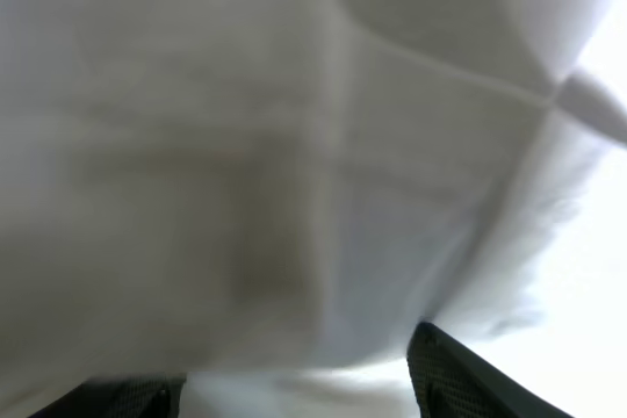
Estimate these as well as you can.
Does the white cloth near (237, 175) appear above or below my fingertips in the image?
Above
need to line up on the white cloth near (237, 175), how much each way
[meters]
Left by 0.013m, then up by 0.042m
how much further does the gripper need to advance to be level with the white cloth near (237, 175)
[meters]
0.009m
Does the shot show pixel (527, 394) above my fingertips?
No
